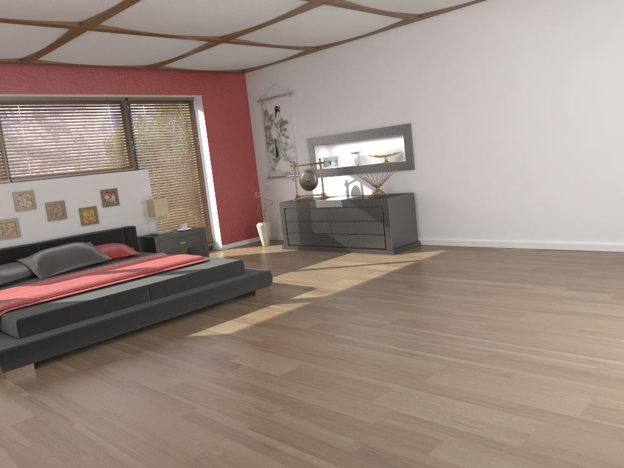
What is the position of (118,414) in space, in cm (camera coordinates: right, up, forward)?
(-93, -87, 259)

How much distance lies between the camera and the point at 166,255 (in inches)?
206

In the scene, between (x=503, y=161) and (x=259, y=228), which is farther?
(x=259, y=228)

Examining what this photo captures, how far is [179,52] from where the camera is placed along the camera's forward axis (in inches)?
224

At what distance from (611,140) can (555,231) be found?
37.4 inches

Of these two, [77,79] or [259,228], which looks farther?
[259,228]

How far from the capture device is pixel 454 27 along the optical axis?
5.44m

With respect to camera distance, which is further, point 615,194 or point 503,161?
point 503,161

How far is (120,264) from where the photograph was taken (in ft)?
16.2

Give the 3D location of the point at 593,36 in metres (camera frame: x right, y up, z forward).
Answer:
(2.40, 1.68, 4.60)

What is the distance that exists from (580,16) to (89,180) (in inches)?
203

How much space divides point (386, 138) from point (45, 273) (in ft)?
13.1

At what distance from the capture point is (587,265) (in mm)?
4406

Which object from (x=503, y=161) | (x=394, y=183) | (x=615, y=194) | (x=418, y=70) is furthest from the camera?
(x=394, y=183)

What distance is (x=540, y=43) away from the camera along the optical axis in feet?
16.1

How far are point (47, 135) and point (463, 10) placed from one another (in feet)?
15.1

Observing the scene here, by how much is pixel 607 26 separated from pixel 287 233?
4.04 meters

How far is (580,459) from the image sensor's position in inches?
72.1

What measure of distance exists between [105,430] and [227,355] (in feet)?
3.01

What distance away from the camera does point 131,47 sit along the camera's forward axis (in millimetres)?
5117

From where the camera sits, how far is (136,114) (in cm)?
673

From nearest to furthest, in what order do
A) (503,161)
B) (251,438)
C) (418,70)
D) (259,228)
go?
(251,438)
(503,161)
(418,70)
(259,228)

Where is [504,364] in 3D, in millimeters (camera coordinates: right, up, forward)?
(953, -643, 2669)
